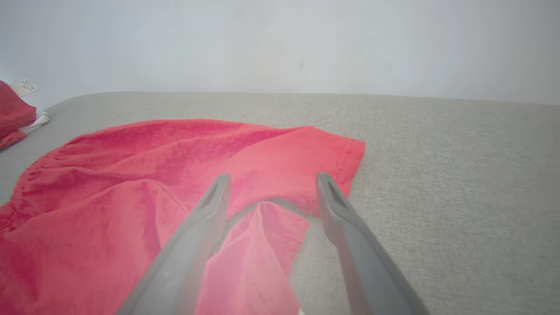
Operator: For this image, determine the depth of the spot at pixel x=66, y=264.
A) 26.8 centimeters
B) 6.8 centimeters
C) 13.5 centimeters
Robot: C) 13.5 centimeters
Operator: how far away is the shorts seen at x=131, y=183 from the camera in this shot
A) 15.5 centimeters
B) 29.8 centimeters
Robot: A) 15.5 centimeters
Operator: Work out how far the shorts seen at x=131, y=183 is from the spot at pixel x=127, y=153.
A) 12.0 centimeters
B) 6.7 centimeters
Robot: B) 6.7 centimeters
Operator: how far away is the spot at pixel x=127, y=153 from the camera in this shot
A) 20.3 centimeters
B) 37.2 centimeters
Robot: A) 20.3 centimeters
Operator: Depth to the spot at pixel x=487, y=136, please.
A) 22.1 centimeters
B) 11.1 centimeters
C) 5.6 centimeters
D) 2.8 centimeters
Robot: A) 22.1 centimeters
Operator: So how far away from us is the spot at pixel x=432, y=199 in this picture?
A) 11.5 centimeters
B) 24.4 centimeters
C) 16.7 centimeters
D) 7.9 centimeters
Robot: C) 16.7 centimeters
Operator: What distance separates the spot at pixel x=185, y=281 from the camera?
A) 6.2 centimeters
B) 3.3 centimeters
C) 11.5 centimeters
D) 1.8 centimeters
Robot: A) 6.2 centimeters
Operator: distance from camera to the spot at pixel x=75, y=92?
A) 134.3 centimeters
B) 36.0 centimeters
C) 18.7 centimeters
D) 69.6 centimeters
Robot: D) 69.6 centimeters
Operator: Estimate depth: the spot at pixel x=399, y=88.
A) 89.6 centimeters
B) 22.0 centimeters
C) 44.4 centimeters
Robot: C) 44.4 centimeters
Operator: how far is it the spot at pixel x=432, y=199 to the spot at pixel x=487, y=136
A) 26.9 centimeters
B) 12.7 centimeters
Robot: B) 12.7 centimeters
